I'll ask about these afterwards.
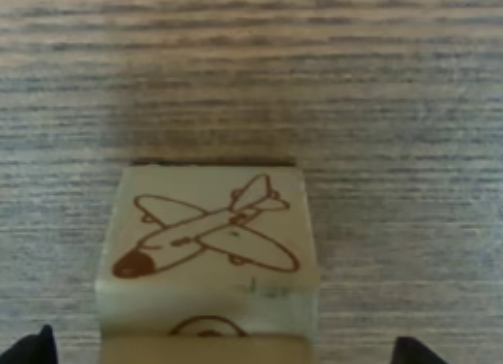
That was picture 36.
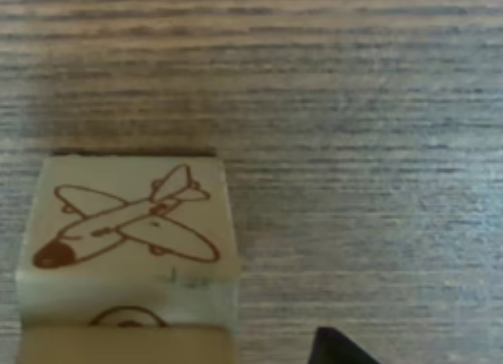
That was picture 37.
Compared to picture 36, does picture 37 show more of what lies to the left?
no
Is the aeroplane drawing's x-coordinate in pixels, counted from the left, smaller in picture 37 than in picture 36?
yes
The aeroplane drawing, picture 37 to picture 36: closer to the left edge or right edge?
right edge
